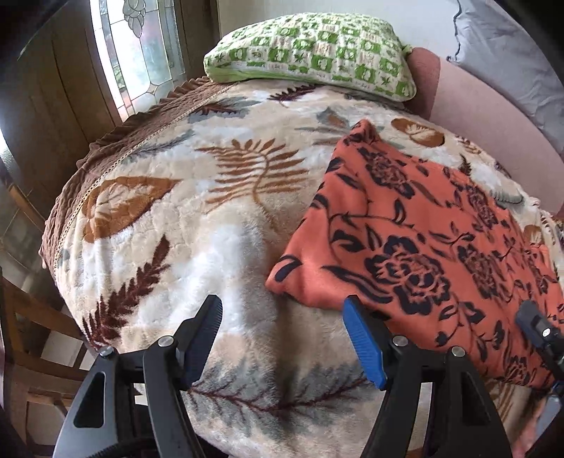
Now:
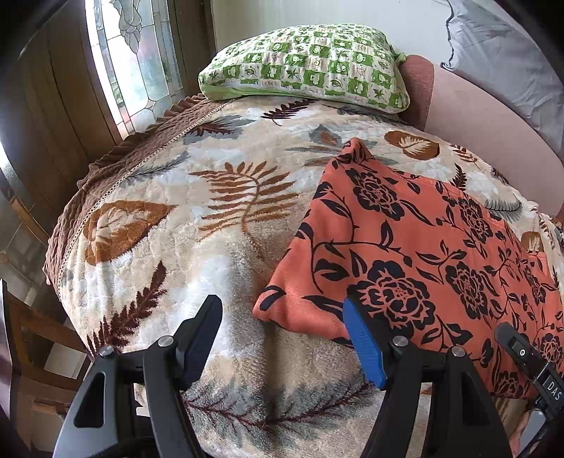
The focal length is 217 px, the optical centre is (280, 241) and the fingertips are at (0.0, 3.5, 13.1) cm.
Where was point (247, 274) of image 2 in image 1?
[260, 245]
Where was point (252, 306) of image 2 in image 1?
[265, 278]
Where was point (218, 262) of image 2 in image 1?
[229, 232]
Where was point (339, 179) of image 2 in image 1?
[351, 155]
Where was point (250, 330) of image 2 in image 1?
[262, 304]
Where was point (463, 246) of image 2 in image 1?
[471, 229]
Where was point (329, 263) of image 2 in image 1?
[346, 234]
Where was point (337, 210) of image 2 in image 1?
[351, 184]
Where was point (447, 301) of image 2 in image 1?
[460, 279]
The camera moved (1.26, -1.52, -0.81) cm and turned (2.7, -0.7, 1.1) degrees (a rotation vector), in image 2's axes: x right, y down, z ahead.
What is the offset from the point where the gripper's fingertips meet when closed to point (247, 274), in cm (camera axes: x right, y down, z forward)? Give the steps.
Match in image 1: (260, 245)
Lens distortion: too large to triangulate
Depth ≈ 16.1 cm
Right of the camera = (x − centre x) × depth ÷ focal length = (247 − 280) × 16.1 ÷ 217 = -2.4 cm
Down from the camera = (y − centre y) × depth ÷ focal length = (274 − 241) × 16.1 ÷ 217 = 2.4 cm
From the fingertips = (right, down, depth) − fingertips = (-2.4, 2.4, 16.1) − (0.0, 3.5, 13.1) = (-2.4, -1.1, 3.0) cm
If I closed now, would that point be between the fingertips? no
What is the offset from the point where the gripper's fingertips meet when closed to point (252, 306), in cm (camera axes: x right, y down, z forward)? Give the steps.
Match in image 1: (265, 278)
Lens distortion: too large to triangulate
Depth ≈ 15.5 cm
Right of the camera ≈ -2.1 cm
Down from the camera ≈ 4.8 cm
From the fingertips = (right, down, depth) − fingertips = (-2.1, 4.8, 15.5) − (0.0, 3.5, 13.1) = (-2.1, 1.3, 2.4) cm
If I closed now, would that point be between the fingertips? no
